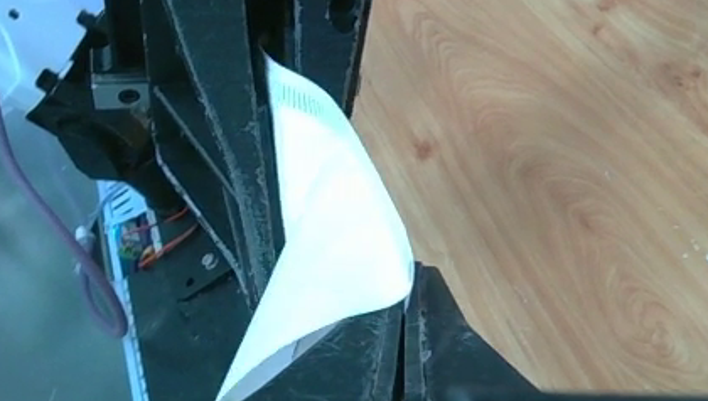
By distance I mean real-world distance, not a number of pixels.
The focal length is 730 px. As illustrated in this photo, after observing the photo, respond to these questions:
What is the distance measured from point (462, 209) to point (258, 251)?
0.298 metres

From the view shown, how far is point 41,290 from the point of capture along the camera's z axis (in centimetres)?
58.6

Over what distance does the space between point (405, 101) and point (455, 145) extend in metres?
0.063

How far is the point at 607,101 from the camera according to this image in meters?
0.441

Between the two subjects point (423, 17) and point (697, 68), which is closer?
point (697, 68)

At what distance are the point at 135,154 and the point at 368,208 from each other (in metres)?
0.366

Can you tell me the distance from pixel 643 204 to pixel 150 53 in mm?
299

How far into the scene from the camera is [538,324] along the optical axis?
0.387 m

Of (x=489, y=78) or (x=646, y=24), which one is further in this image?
(x=489, y=78)

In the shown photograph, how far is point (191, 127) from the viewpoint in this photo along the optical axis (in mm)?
189

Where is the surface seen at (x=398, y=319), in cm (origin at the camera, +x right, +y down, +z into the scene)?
(0.7, 1.8, 11.0)

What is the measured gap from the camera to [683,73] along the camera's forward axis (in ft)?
1.399

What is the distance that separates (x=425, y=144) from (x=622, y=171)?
136 millimetres

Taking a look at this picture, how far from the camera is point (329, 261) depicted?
12.9 centimetres

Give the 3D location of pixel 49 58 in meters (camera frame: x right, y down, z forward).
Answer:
(-0.174, -0.082, 0.427)

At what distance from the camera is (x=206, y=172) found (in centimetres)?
20.4

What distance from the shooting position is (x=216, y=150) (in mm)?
184

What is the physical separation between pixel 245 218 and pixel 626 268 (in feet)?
0.908

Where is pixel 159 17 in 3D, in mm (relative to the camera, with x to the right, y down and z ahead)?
(-48, -45, 183)

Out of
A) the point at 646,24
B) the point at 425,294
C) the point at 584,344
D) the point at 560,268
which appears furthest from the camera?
the point at 646,24

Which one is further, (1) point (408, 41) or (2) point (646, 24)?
(1) point (408, 41)

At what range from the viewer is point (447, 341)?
0.100m

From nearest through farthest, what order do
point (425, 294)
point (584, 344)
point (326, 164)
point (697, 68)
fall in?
point (425, 294), point (326, 164), point (584, 344), point (697, 68)
